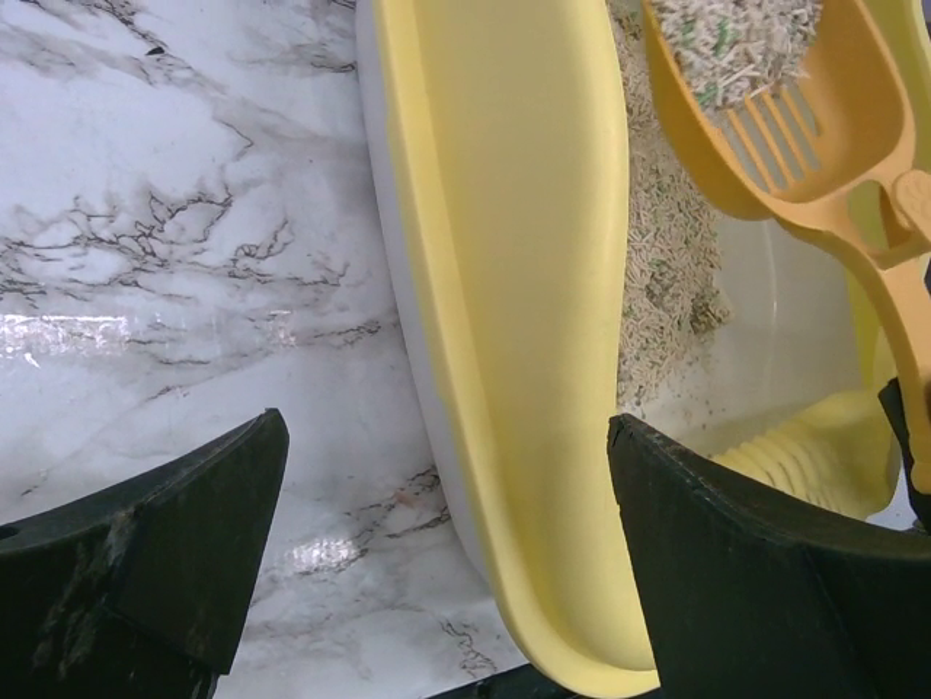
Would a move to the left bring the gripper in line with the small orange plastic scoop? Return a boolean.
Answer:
false
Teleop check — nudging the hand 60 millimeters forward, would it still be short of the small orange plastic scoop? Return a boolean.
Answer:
true
